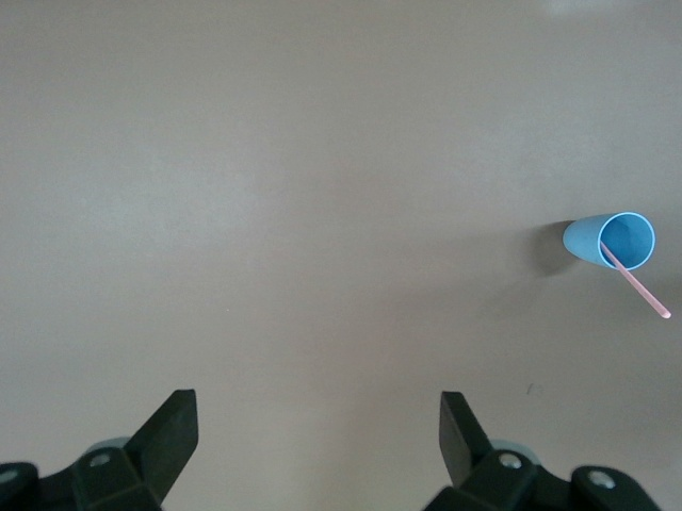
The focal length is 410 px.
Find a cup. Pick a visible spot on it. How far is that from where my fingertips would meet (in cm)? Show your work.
Where the fingertips would meet: at (318, 416), depth ≈ 16.4 cm
Cup: at (611, 241), depth ≈ 60.2 cm
Ahead = object depth − fingertip depth = 60.2 − 16.4 = 43.8 cm
Right of the fingertips ≈ 40.3 cm
Down from the fingertips ≈ -9.0 cm
Straight-line distance = √(ahead² + right² + down²) = √(43.8² + 40.3² + (-9.0)²) = 60.2 cm
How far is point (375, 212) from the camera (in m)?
0.625
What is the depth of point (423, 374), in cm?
65.4
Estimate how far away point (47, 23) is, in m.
0.576
